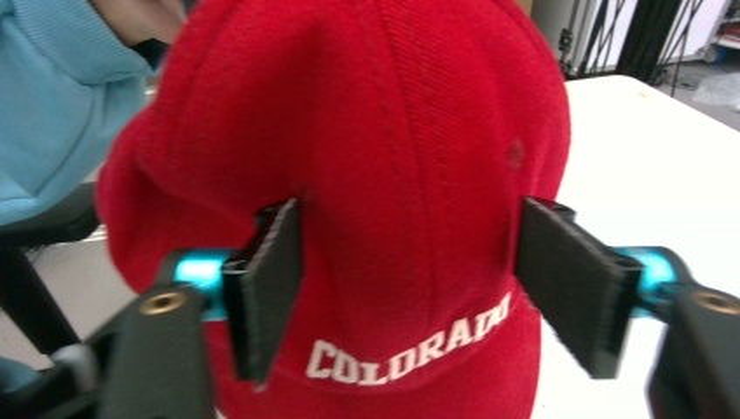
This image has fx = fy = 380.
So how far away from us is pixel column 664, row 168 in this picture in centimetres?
38 centimeters.

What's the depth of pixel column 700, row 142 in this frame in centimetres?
41 centimeters.

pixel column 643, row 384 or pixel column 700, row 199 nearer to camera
Pixel column 643, row 384.

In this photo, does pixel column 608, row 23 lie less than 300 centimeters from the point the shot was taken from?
Yes.

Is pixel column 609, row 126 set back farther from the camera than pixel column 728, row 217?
Yes.

